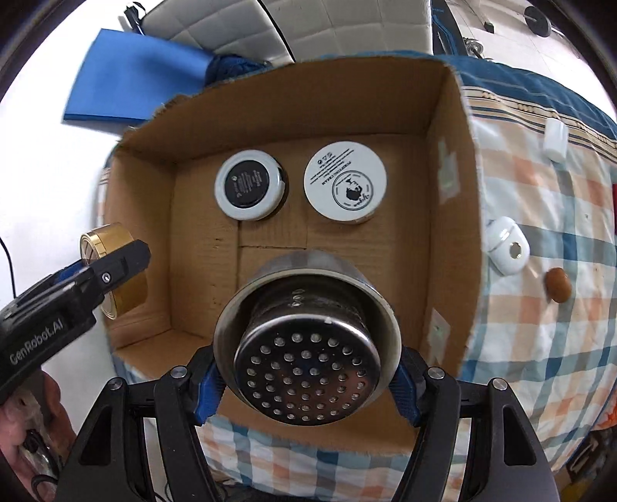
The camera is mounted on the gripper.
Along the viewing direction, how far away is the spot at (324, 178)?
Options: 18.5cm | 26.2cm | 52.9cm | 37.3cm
18.5cm

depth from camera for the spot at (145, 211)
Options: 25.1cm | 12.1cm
25.1cm

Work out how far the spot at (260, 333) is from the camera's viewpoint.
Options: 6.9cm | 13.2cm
6.9cm

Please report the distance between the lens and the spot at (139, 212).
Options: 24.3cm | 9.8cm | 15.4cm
24.3cm

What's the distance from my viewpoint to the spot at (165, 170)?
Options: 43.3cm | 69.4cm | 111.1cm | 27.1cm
27.1cm

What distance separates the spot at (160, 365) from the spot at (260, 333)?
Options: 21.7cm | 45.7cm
21.7cm

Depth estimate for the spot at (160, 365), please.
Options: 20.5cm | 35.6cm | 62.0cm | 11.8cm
20.5cm

